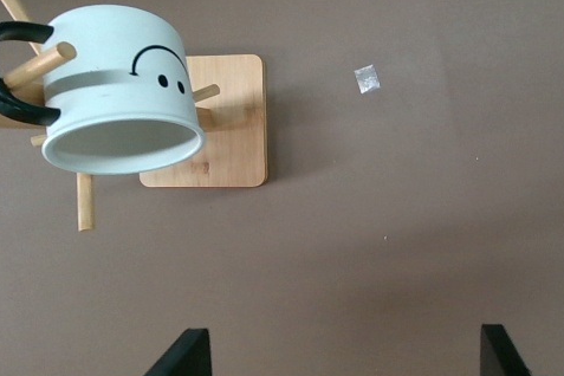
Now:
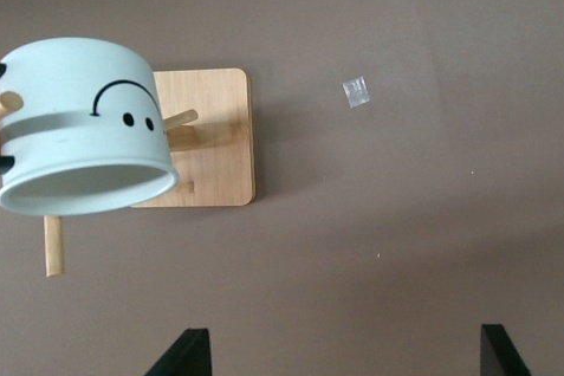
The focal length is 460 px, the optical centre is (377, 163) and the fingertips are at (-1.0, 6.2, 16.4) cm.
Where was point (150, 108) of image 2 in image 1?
[181, 73]
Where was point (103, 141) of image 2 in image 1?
[141, 98]
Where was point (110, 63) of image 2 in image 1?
[148, 29]
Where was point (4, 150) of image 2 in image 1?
[50, 103]
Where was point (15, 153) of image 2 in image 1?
[61, 105]
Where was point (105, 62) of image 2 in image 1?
[143, 28]
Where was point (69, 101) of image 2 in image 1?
[111, 60]
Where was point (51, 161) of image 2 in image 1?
[94, 113]
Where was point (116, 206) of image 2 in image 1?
[145, 168]
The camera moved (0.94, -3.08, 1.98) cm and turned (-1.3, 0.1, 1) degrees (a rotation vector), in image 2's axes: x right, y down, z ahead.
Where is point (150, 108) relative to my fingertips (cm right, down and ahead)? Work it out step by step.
Match in image 1: (181, 73)
Lens distortion: small
Corrected for the turn = (181, 73) rotated by (1.3, -0.1, -1) degrees = (177, 66)
Parallax in y = 66 - 108 = -42 px
Pixels from centre = 66 - 163 = -97 px
Depth = (focal length · move down - pixels from centre · move ahead) / parallax = (460 · (-3.08) - (-97) · 1.98) / (-42) = (-1416.8 - (-192.06)) / (-42) = -1224.74 / (-42) = 29.2 cm
Right of the camera ≈ -14.6 cm
Down from the camera ≈ -3.6 cm
Offset = (right, down, depth) - fingertips = (-14.6, -3.6, 29.2) - (-1.0, 6.2, 16.4) = (-13.6, -9.8, 12.8) cm
Between the fingers? no
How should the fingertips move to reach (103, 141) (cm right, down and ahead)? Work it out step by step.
Match in image 1: (141, 98)
Lens distortion: small
Corrected for the turn = (141, 98) rotated by (1.3, -0.1, -1) degrees = (138, 91)
Parallax in y = 91 - 141 = -50 px
Pixels from centre = 91 - 163 = -72 px
Depth = (focal length · move down - pixels from centre · move ahead) / parallax = (460 · (-3.08) - (-72) · 1.98) / (-50) = (-1416.8 - (-142.56)) / (-50) = -1274.24 / (-50) = 25.5 cm
Right of the camera ≈ -15.3 cm
Down from the camera ≈ -1.3 cm
Offset = (right, down, depth) - fingertips = (-15.3, -1.3, 25.5) - (-1.0, 6.2, 16.4) = (-14.3, -7.5, 9.1) cm
Between the fingers? no
